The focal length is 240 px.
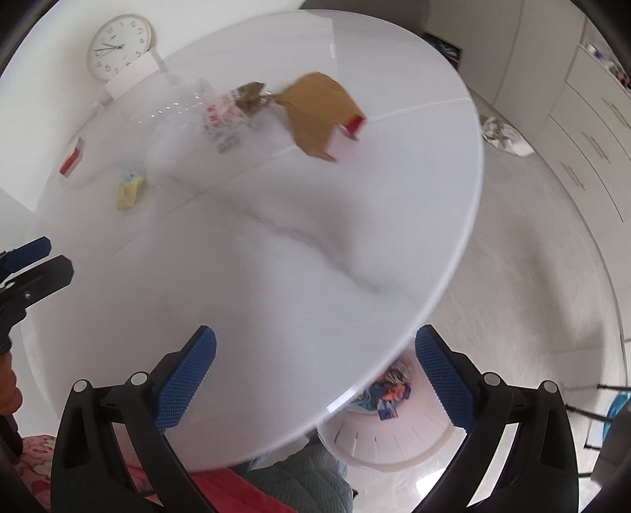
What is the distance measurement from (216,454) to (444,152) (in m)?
0.329

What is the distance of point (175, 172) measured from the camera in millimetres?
236

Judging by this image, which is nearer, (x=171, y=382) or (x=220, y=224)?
(x=171, y=382)

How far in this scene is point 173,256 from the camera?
7.72 inches

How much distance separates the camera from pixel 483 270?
0.834m

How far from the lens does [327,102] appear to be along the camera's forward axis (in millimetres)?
160

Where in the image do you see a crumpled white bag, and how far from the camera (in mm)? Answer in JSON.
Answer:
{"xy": [506, 136], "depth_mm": 965}

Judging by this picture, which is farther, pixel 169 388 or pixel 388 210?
pixel 388 210

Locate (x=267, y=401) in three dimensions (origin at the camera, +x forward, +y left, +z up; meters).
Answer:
(0.146, 0.032, -0.097)

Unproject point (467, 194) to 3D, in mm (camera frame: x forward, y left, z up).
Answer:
(175, -133, 57)

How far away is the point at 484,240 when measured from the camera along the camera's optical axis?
2.864 ft

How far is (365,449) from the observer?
0.339m

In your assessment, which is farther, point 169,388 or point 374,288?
point 374,288

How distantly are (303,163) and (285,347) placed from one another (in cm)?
15.5

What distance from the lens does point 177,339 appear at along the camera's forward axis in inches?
6.68

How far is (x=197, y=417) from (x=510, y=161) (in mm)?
1640

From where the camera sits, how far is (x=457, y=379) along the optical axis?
66mm

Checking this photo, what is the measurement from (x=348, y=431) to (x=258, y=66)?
0.680 m

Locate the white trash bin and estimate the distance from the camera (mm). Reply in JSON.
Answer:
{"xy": [378, 438], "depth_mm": 382}
